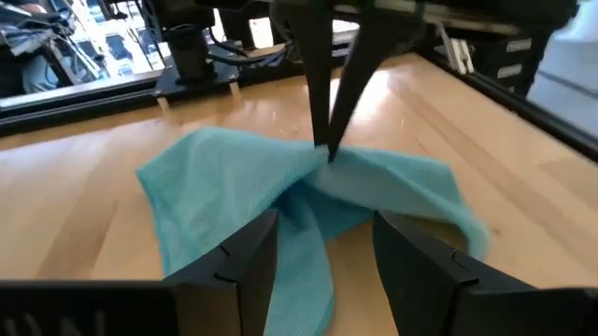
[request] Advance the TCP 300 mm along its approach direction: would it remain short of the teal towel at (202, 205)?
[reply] No.
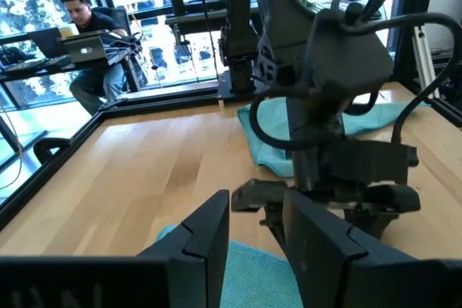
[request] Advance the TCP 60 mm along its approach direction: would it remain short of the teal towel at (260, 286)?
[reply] Yes.
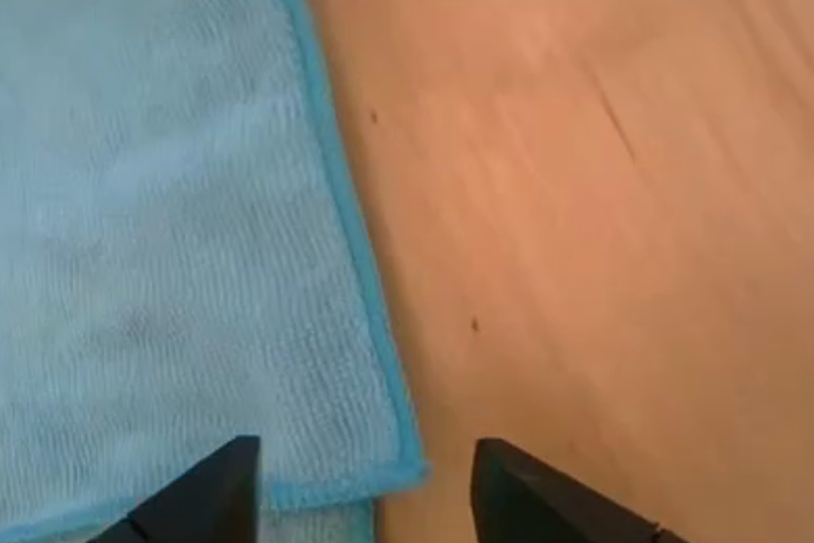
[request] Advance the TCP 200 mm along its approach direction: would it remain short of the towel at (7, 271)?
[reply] No.
